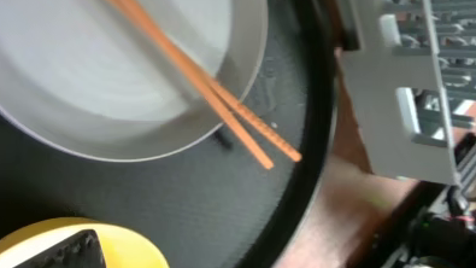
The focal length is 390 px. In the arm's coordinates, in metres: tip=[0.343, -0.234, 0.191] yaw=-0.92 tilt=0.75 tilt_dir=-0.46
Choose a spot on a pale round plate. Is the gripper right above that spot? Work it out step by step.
Pale round plate: pixel (74, 75)
Where the gripper would land: (95, 128)
Gap right in the picture ≈ -0.009 m
Gap up in the picture ≈ 0.032 m
Picture right, in the arm's axes = (cos(yaw), sin(yaw)) = (cos(-0.92), sin(-0.92)) = (0.606, -0.796)
Picture up, in the arm's axes = (-sin(yaw), cos(yaw)) = (0.796, 0.606)
Move = gap right × picture right + gap up × picture up = -0.009 × (0.606, -0.796) + 0.032 × (0.796, 0.606) = (0.020, 0.027) m
New position = tip + move = (0.343, -0.234) + (0.020, 0.027) = (0.363, -0.207) m
Distance to move = √(0.020² + 0.027²) = 0.034 m
Lined up (within 0.02 m)? 0.034 ≥ 0.02, so no
